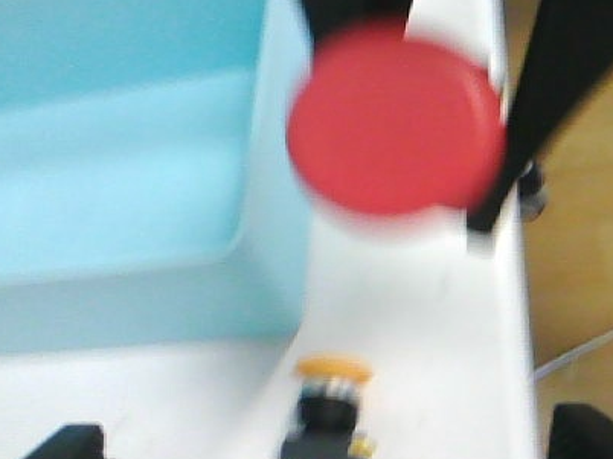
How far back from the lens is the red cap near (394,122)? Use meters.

0.14 m

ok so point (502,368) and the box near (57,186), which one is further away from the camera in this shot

the box near (57,186)

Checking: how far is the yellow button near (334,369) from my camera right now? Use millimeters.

352 mm

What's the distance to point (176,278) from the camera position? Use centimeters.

35 cm

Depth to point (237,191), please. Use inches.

18 in

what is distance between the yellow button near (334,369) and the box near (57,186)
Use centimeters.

27 cm

